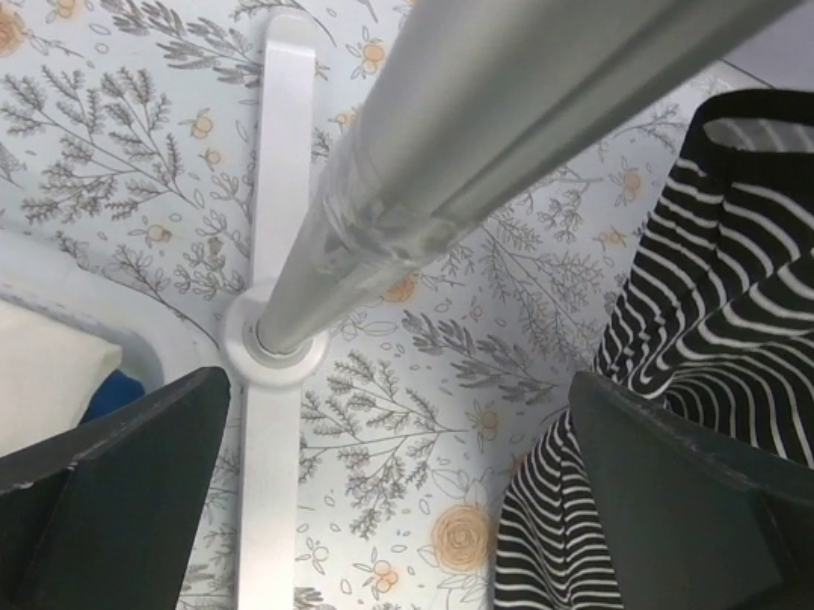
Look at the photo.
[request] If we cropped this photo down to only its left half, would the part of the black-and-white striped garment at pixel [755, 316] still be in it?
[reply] no
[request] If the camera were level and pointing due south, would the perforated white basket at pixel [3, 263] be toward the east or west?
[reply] east
